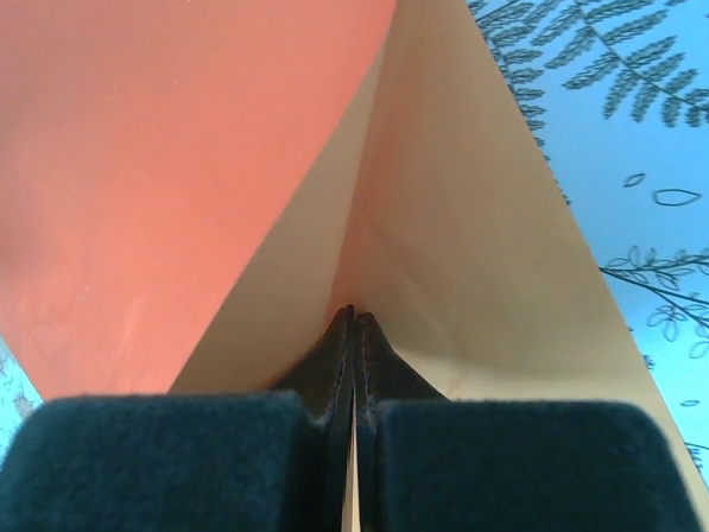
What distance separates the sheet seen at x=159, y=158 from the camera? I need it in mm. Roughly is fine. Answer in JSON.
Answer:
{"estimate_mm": 164}
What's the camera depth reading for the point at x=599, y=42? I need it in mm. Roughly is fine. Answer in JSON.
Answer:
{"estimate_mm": 99}
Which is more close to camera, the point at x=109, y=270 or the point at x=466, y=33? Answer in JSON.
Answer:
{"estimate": "point at x=466, y=33"}
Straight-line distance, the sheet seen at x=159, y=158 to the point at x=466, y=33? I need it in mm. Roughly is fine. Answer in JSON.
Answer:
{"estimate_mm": 110}
